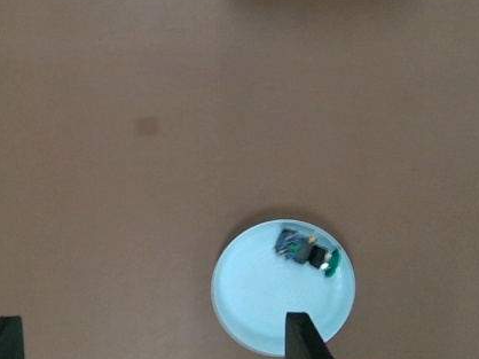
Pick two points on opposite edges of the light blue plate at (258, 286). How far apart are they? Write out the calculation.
Actual size ≈ 18.7 cm
Edges: (214, 308), (350, 263)
Size in the image = √((350 - 214)² + (308 - 263)²) = 143 px
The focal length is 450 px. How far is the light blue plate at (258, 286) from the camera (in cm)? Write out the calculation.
Distance from the camera = focal length × actual size / size in the image = 450 × 18.7 / 143 = 58.8 cm
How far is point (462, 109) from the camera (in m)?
0.559
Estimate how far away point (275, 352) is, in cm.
59.3
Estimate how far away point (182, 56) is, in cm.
57.8
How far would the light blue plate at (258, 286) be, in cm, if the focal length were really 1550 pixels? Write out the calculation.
Distance from the camera = focal length × actual size / size in the image = 1550 × 18.7 / 143 = 202.7 cm
